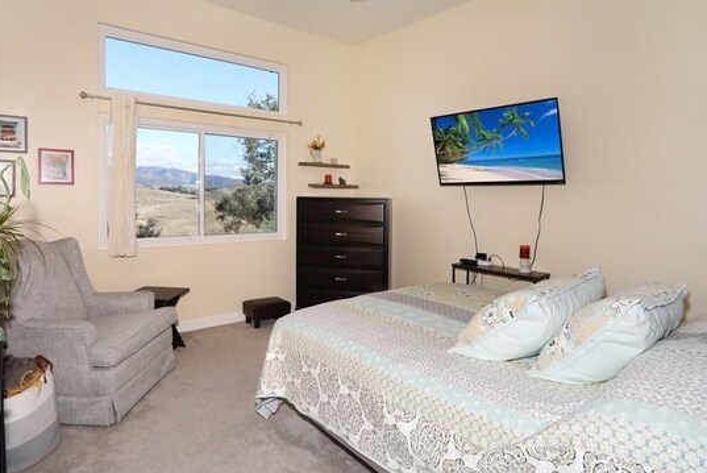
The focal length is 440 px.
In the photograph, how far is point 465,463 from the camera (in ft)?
4.55

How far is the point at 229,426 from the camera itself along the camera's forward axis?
2426 mm

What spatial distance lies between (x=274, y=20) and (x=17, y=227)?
9.80 ft

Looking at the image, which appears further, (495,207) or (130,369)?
(495,207)

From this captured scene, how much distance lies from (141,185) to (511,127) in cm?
321

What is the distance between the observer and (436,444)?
1.48 m

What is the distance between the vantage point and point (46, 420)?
210 centimetres

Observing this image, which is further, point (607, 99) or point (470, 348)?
point (607, 99)

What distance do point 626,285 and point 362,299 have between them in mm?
1962

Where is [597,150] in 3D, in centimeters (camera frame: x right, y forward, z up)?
(180, 327, 63)

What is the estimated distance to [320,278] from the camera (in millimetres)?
4490

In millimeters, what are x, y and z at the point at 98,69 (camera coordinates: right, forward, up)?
(-2108, 3622, 1379)

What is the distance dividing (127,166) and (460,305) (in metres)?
2.94

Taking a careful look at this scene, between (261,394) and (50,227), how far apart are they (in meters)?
2.40

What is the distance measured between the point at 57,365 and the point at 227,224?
7.50ft

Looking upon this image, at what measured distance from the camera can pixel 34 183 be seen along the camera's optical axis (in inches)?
133

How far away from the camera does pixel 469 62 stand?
406 cm

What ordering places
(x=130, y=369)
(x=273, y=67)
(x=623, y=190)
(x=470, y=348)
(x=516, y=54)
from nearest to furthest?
(x=470, y=348) < (x=130, y=369) < (x=623, y=190) < (x=516, y=54) < (x=273, y=67)

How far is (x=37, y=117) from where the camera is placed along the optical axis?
3.36 metres

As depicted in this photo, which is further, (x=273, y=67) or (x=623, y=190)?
(x=273, y=67)

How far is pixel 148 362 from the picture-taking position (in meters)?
2.82

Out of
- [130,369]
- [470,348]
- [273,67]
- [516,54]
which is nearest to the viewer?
[470,348]

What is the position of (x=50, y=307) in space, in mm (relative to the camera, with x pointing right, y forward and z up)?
(-1839, 2651, -432)
